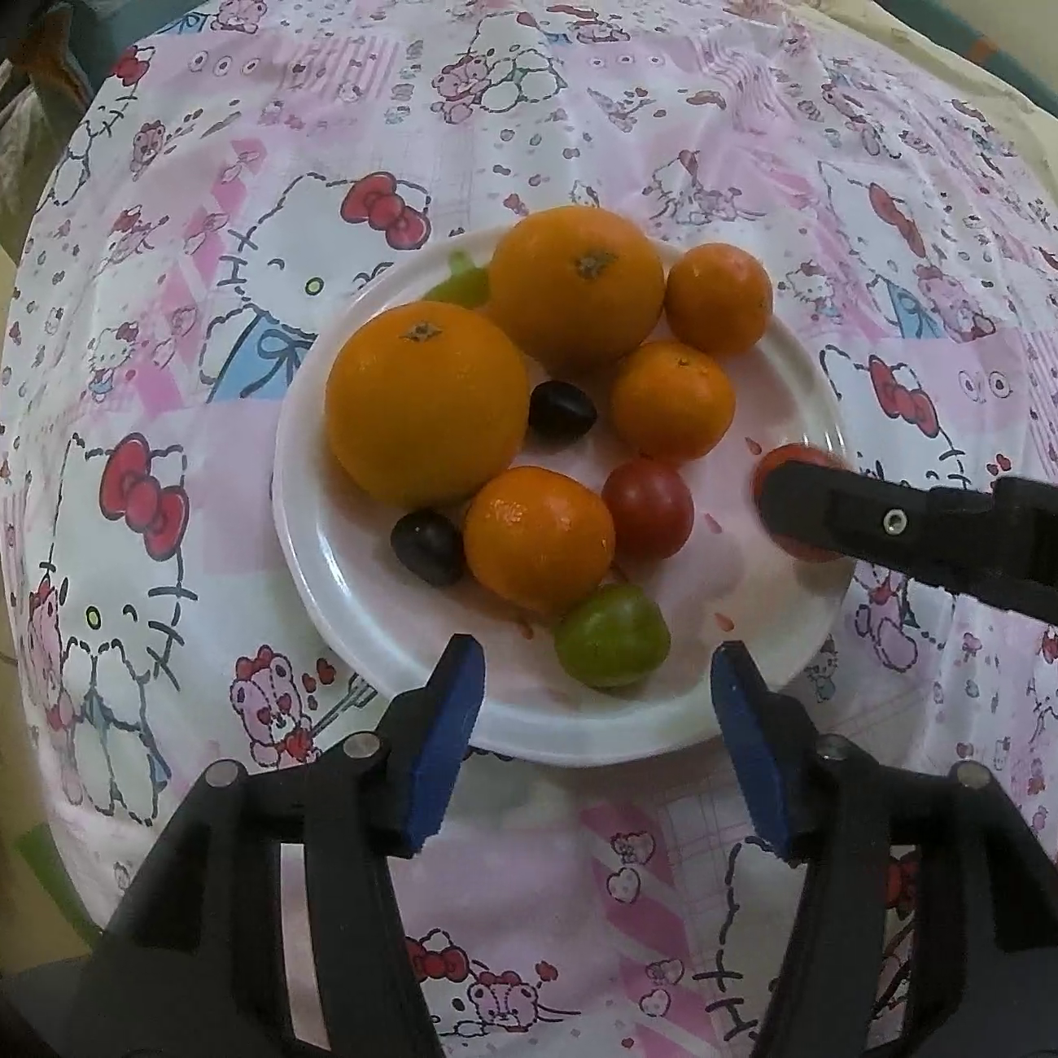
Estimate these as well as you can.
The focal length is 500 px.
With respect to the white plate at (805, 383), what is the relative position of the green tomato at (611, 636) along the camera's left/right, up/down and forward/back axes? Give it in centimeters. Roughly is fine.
Left: 8 cm, down: 9 cm, back: 5 cm
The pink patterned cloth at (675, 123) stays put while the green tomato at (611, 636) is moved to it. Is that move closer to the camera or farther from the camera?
Farther
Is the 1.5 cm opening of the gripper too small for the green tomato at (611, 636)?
Yes
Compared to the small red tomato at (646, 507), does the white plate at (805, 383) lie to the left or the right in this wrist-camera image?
Right
